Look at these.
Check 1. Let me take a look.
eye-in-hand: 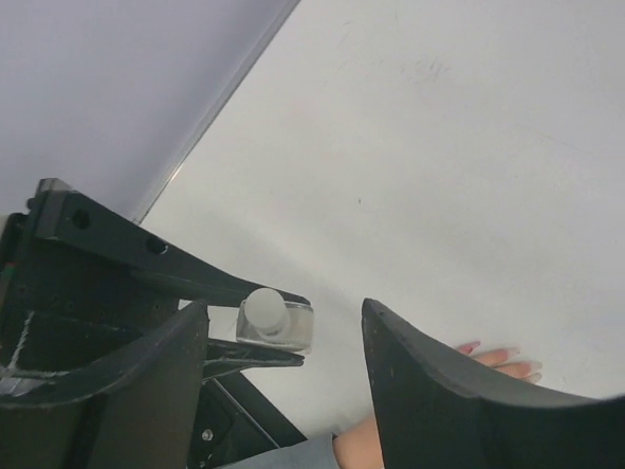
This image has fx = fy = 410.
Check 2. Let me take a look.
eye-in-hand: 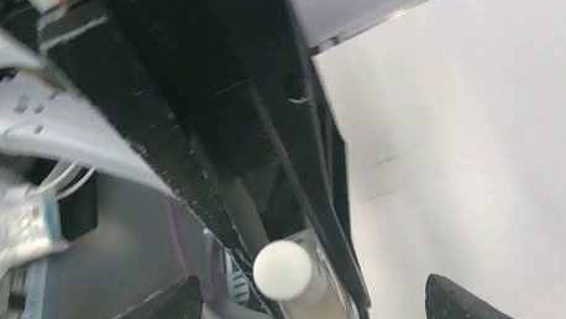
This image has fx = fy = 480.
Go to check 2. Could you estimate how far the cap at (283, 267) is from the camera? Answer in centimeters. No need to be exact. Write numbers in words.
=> Thirteen centimetres.
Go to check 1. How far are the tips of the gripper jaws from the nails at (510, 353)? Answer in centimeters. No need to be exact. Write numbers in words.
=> Thirty-seven centimetres.
